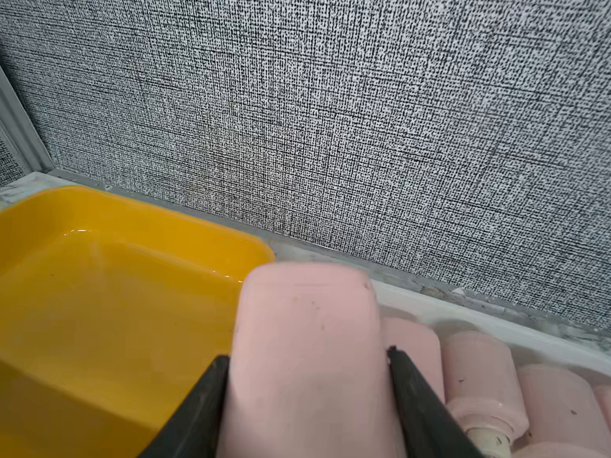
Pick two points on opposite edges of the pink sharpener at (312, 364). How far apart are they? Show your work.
Actual size ≈ 4.7 cm
Edges: (229, 364), (387, 364)
Apparent size = 387 - 229 = 158 px
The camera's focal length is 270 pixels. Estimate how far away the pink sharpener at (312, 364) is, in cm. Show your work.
Depth = focal length · actual size / apparent size = 270 · 4.7 / 158 = 8.0 cm
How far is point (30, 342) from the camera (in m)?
0.291
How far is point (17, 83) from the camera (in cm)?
49.3
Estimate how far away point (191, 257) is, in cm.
37.0
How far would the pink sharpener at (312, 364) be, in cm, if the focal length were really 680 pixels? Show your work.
Depth = focal length · actual size / apparent size = 680 · 4.7 / 158 = 20.2 cm
